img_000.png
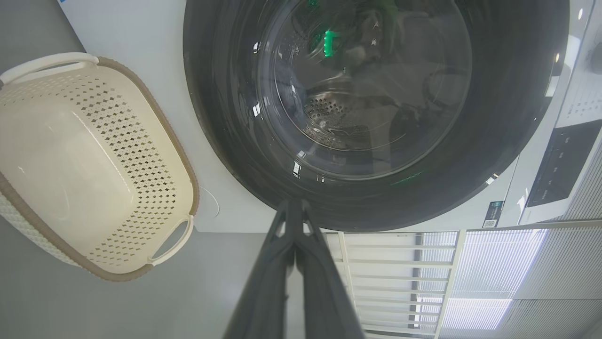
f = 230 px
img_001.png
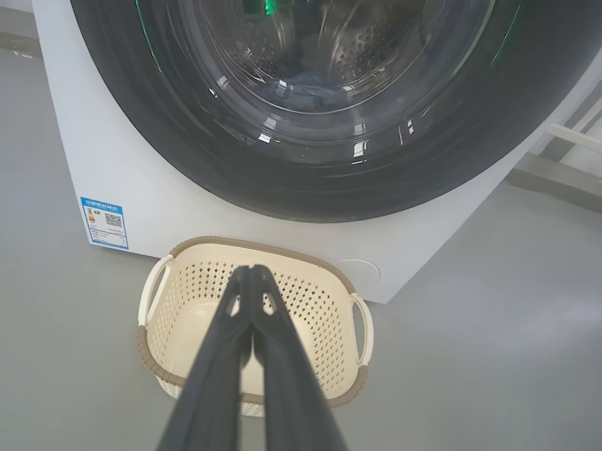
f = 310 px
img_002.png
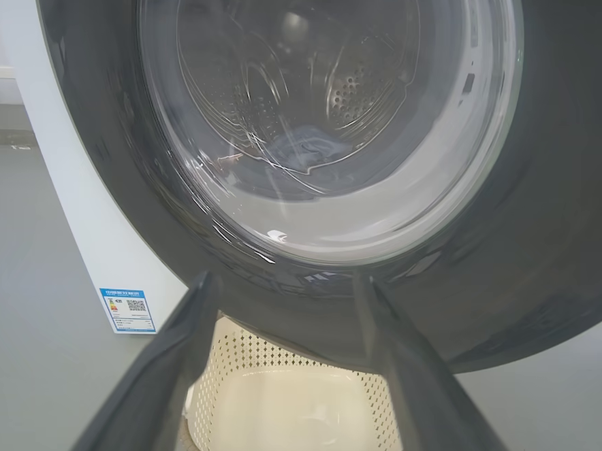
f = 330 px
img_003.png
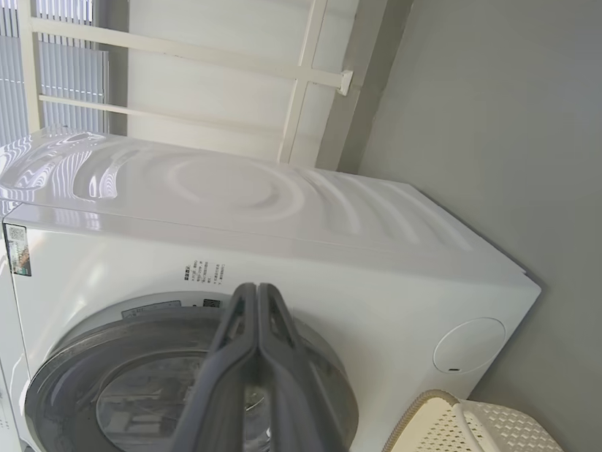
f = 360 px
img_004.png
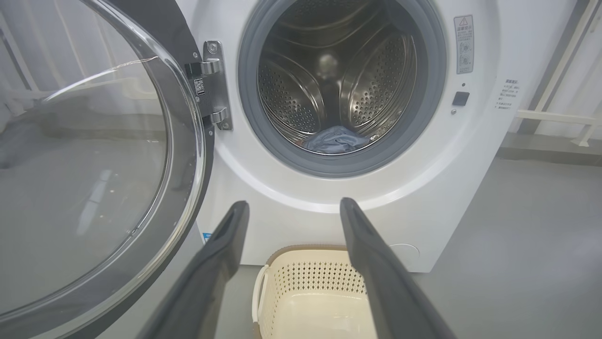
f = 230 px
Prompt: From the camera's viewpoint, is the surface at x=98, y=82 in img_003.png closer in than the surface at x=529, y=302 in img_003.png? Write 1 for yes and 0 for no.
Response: 0

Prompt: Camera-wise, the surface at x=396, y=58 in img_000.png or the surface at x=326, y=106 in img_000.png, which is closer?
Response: surface at x=396, y=58 in img_000.png

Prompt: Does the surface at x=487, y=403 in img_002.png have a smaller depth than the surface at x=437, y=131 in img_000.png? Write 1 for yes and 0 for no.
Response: 0

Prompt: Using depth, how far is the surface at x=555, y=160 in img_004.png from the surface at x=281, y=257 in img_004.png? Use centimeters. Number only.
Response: 166.5

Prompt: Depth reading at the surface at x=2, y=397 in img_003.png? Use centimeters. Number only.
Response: 43.8

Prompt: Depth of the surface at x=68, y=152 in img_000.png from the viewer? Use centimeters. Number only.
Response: 36.7

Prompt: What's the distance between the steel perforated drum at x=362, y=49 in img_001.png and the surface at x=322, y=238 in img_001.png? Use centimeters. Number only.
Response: 26.7

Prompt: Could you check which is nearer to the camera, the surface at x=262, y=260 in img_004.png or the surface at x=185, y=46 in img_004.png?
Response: surface at x=185, y=46 in img_004.png

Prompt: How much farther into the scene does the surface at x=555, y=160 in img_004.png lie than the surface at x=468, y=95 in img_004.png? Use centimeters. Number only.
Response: 85.9

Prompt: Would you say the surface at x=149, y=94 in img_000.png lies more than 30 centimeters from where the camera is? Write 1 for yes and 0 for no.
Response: 1

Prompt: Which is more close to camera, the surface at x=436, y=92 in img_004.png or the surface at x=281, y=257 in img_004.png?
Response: surface at x=436, y=92 in img_004.png

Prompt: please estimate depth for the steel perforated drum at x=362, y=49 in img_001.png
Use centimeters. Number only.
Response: 36.4

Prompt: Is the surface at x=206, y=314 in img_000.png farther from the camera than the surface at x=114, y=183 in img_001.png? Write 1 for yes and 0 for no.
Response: 1

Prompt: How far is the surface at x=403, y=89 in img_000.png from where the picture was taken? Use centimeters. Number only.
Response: 35.0

